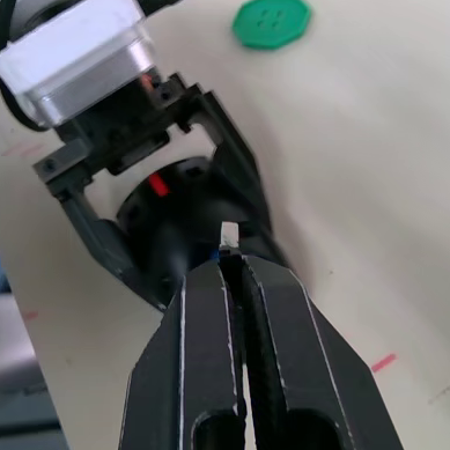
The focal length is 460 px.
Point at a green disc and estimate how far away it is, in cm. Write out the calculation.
Pixel: (270, 22)
Edge pixels: (237, 37), (306, 3)
Size in pixels = √((306 − 237)² + (37 − 3)²) = 77 px
Actual size ≈ 4.6 cm
Distance from the camera = focal length × actual size / size in pixels = 460 × 4.6 / 77 = 27.5 cm
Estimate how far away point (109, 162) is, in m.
0.20
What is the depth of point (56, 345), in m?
0.23
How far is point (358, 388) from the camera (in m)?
0.06
